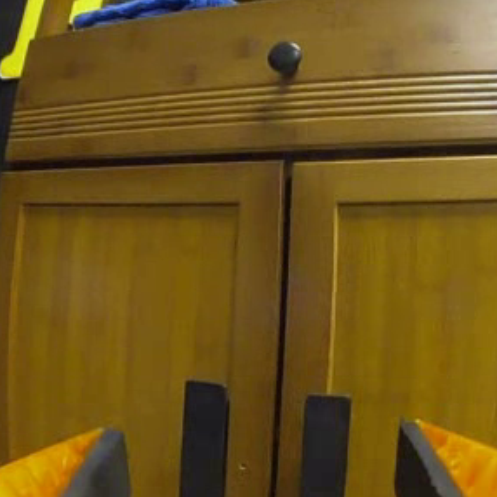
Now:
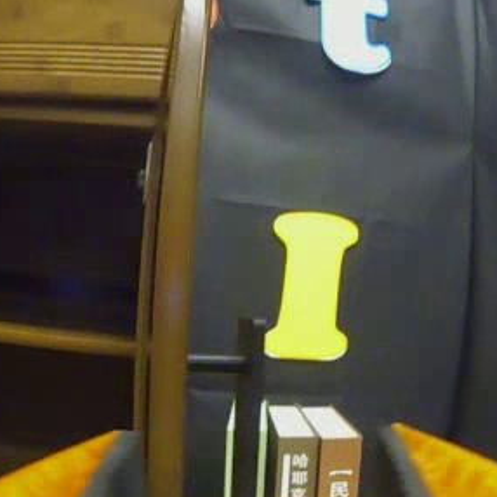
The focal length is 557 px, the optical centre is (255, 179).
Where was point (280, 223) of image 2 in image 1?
out of view
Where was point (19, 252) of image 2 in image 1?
hidden
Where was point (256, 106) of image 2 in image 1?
out of view
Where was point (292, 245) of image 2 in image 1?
out of view
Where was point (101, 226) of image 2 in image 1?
hidden
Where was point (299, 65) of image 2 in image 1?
out of view
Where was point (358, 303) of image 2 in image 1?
out of view
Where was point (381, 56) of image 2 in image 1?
out of view
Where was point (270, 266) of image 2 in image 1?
out of view
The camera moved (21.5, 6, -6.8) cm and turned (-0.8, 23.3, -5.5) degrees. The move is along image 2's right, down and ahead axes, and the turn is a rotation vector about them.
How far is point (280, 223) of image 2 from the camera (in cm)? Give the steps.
Match in image 1: out of view, so can't triangulate
Estimated depth ~ 104.1 cm
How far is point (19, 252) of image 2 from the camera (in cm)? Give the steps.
Match in image 1: hidden, so can't triangulate
Estimated depth ~ 78.5 cm
